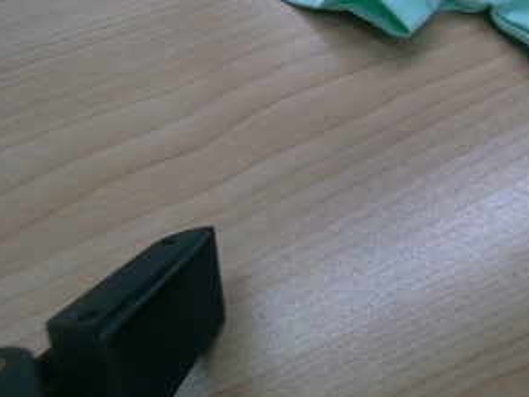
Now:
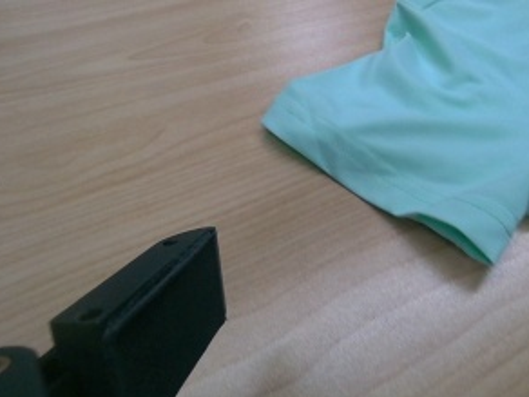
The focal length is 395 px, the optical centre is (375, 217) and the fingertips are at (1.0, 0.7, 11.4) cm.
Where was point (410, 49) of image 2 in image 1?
out of view
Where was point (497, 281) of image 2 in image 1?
[419, 66]
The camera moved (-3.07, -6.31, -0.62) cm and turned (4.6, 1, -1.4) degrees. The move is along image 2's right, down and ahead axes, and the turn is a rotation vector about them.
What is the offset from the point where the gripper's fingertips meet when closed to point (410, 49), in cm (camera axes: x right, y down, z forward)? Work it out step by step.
Match in image 1: out of view, so can't triangulate
Estimated depth ~ 20.6 cm
Right of the camera = (x - centre x) * depth / focal length = (410 - 375) * 20.6 / 395 = 1.8 cm
Down from the camera = (y - centre y) * depth / focal length = (49 - 217) * 20.6 / 395 = -8.8 cm
From the fingertips = (right, down, depth) - fingertips = (1.8, -8.8, 20.6) - (1.0, 0.7, 11.4) = (0.8, -9.5, 9.2) cm
Would the fingertips close on that exact spot? no
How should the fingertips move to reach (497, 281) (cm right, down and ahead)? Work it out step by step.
Match in image 1: (419, 66)
Lens distortion: small
Without the rotation = (419, 66) rotated by (-4.6, -1, 1.4) degrees = (414, 103)
Shift in y = 103 - 281 = -178 px
Pixels from centre = 103 - 217 = -114 px
Depth = (focal length * move down - pixels from centre * move ahead) / shift = (395 * (-6.31) - (-114) * (-0.62)) / (-178) = (-2492.45 - 70.68) / (-178) = -2563.13 / (-178) = 14.4 cm
Right of the camera = (x - centre x) * depth / focal length = (497 - 375) * 14.4 / 395 = 4.4 cm
Down from the camera = (y - centre y) * depth / focal length = (281 - 217) * 14.4 / 395 = 2.3 cm
From the fingertips = (right, down, depth) - fingertips = (4.4, 2.3, 14.4) - (1.0, 0.7, 11.4) = (3.4, 1.6, 3.0) cm
Would the fingertips close on that exact spot? no
